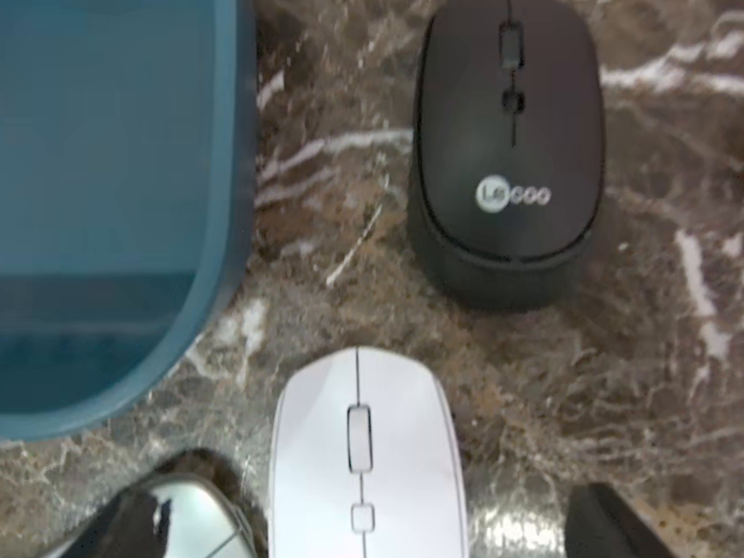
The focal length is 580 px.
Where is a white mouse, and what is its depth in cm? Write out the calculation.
Pixel: (370, 525)
Opposite edges: (269, 535), (467, 521)
Size in pixels = sqrt((467 - 269)^2 + (535 - 521)^2) = 198 px
Real size: about 5.7 cm
Distance from the camera = focal length * real size / size in pixels = 580 * 5.7 / 198 = 16.7 cm
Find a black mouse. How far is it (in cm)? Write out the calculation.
Pixel: (507, 101)
Opposite edges: (413, 143), (604, 155)
Size in pixels = sqrt((604 - 413)^2 + (155 - 143)^2) = 191 px
Real size: about 5.6 cm
Distance from the camera = focal length * real size / size in pixels = 580 * 5.6 / 191 = 17.0 cm
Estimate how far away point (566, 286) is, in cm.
17.5
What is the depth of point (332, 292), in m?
0.20
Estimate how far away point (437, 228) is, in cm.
17.0
